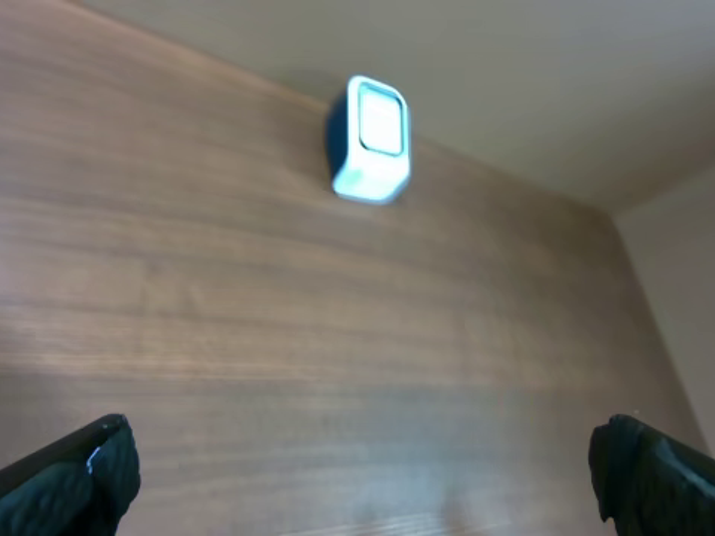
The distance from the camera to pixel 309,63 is 0.597 m.
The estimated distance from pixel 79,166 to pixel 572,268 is 0.751 m.
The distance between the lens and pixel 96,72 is 0.476 m.
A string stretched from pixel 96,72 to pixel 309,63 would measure 0.238 m.
